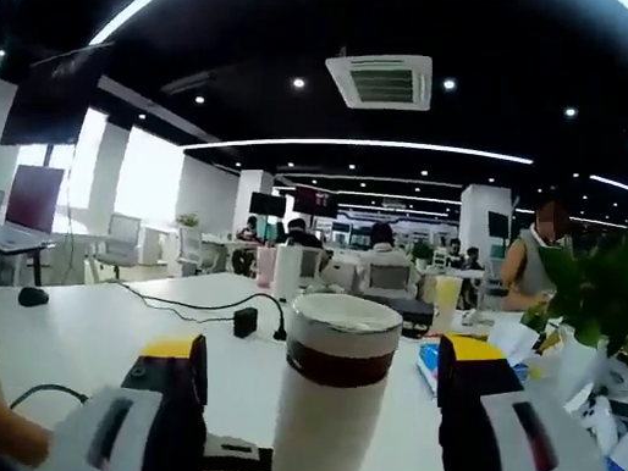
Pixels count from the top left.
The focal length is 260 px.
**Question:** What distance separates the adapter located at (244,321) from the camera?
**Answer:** about 57.1 cm

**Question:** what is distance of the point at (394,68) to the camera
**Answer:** about 195.8 cm

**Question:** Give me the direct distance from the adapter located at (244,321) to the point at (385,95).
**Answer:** about 272.8 cm

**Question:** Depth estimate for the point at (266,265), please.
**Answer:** about 112.9 cm

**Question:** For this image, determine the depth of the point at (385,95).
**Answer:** about 245.3 cm

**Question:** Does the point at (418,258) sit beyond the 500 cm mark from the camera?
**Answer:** no

